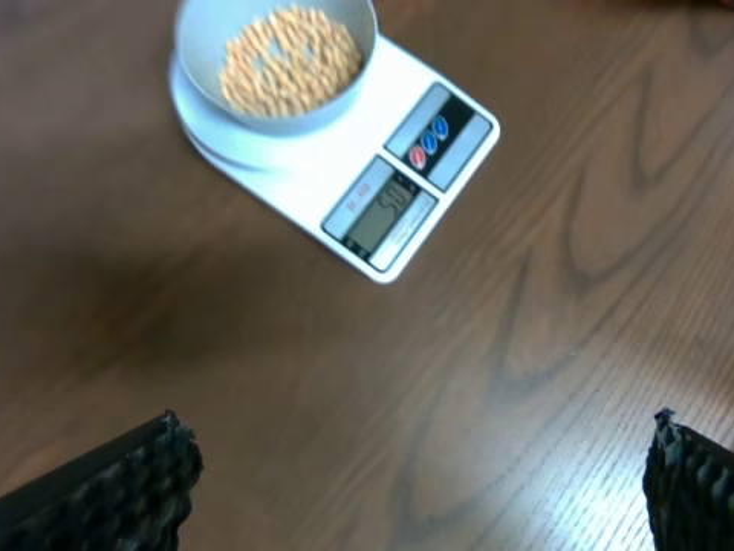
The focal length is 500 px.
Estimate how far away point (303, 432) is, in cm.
32.8
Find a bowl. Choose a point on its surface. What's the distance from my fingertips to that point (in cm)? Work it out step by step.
Where the fingertips would meet: at (420, 452), depth ≈ 9.5 cm
Bowl: at (199, 22), depth ≈ 30.4 cm
Forward = object depth - fingertip depth = 30.4 - 9.5 = 20.9 cm
Right of the fingertips ≈ -13.9 cm
Down from the fingertips ≈ -19.1 cm
Distance = √(forward² + right² + down²) = √(20.9² + (-13.9)² + (-19.1)²) = 31.5 cm
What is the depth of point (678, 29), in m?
0.420
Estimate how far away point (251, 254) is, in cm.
35.1
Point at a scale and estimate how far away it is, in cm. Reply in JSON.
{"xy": [366, 178], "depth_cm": 34.7}
